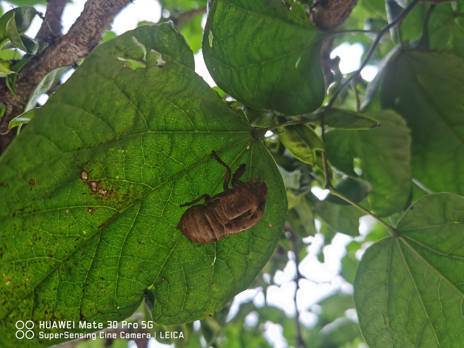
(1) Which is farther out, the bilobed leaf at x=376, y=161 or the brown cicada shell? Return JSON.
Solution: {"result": "bilobed leaf"}
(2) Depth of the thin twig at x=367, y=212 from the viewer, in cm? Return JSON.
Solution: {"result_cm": 15.4}
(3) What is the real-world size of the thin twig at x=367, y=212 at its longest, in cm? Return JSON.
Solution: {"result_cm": 3.1}
